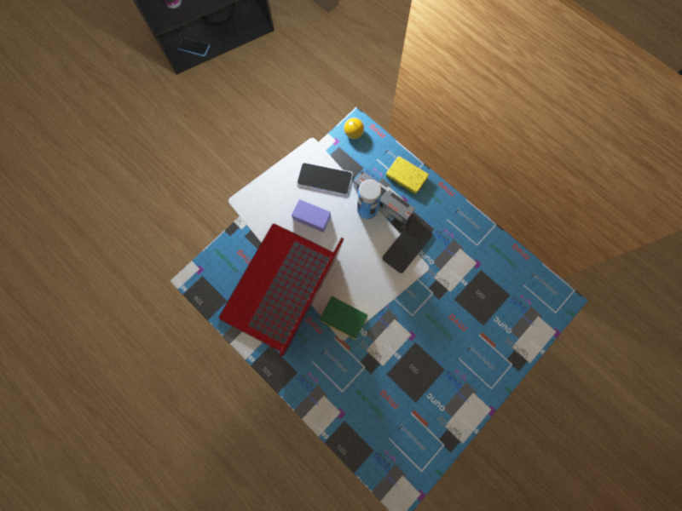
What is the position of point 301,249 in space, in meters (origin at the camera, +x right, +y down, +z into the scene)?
(-0.110, -0.015, 1.210)

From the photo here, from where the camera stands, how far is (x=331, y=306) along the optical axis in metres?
1.15

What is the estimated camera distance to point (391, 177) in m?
1.25

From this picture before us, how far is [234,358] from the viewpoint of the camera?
5.745 feet

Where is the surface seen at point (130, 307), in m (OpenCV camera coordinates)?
(-0.878, 0.218, 1.807)

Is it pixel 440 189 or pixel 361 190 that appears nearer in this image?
pixel 361 190

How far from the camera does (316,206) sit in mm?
1212

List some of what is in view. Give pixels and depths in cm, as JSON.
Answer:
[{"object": "block", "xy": [311, 215], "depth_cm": 120.5}, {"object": "sponge", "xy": [407, 175], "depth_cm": 124.9}, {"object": "jar", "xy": [368, 198], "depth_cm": 110.0}, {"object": "laptop", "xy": [279, 287], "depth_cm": 118.4}]

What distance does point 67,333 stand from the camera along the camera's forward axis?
5.852 ft

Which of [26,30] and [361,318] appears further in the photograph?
[26,30]

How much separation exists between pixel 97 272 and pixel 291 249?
110.1 cm

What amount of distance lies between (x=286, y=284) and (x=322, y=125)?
1.06 metres

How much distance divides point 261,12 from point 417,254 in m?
1.64

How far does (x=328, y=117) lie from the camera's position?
79.37 inches

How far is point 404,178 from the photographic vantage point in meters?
1.25

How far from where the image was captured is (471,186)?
163.0cm

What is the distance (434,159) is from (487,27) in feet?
2.20

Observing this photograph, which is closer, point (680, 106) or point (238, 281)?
point (680, 106)
